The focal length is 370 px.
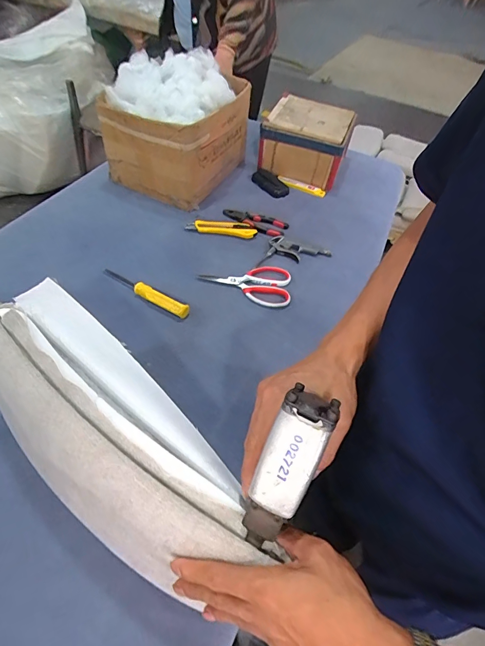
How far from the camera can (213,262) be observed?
0.780 meters

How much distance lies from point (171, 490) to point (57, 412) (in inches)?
5.18

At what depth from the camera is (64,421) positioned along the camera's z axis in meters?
0.347

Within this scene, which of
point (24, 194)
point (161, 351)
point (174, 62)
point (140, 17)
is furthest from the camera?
point (24, 194)

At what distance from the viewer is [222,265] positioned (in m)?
0.778

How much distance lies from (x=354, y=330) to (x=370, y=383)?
5.3cm

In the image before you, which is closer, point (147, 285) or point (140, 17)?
point (147, 285)

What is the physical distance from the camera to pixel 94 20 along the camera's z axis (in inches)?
67.50

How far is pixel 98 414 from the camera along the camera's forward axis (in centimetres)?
34.6

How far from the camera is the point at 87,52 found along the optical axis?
181.3 centimetres

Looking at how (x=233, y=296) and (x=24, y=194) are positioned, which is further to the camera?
(x=24, y=194)

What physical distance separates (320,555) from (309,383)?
0.435ft

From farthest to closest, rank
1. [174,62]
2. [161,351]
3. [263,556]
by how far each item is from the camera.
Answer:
[174,62], [161,351], [263,556]

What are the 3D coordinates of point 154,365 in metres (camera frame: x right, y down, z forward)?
(-0.147, 0.071, 0.621)

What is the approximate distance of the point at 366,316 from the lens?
35.8 cm

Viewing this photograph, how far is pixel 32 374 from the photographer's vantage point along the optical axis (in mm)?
365

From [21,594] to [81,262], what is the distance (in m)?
0.546

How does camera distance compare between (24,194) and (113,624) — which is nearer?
(113,624)

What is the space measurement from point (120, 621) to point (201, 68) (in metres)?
0.979

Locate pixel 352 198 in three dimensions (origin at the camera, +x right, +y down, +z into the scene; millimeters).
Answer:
(293, -330, 986)

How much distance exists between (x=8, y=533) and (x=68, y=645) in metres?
0.145

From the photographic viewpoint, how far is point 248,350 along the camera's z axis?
669 mm

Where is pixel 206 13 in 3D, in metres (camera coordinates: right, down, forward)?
(-0.113, -0.985, 1.178)
